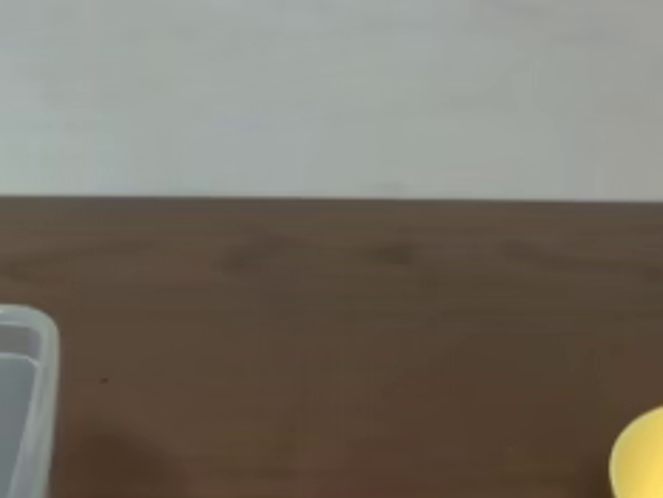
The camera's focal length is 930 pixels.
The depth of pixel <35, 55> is 55.3 centimeters.
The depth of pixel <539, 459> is 39.7 centimeters.
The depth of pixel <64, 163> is 58.6 centimeters.
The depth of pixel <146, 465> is 37.2 centimeters.
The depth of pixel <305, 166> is 60.4 centimeters.
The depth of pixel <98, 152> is 58.4 centimeters.
